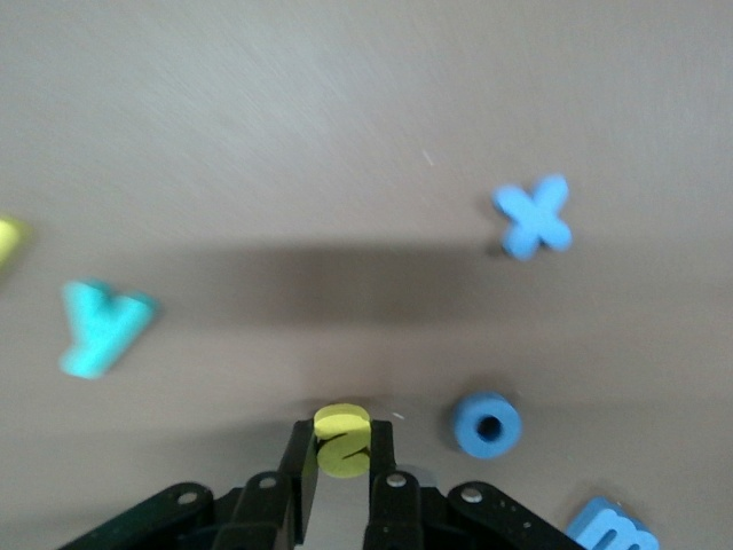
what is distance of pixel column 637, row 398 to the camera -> About 180 mm from the camera.
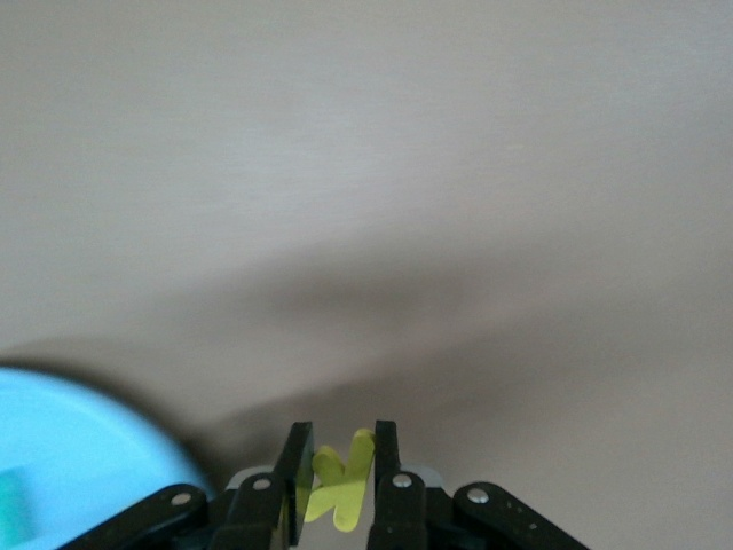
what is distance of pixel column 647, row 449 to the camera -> About 226 mm from the camera.
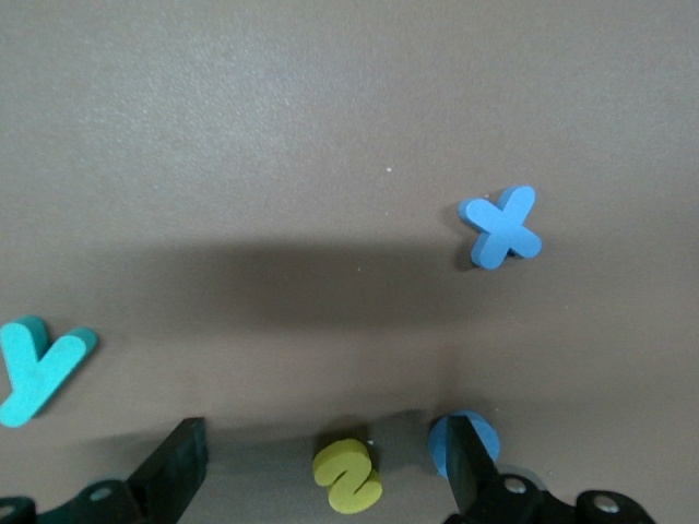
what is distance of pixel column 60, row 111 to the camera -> About 123 mm from the camera.
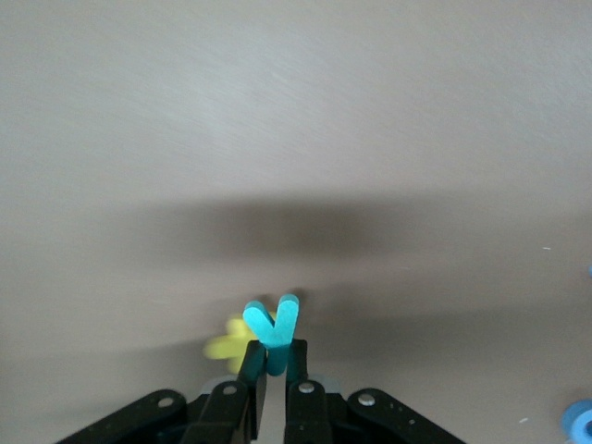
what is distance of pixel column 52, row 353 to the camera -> About 171 mm from the camera.
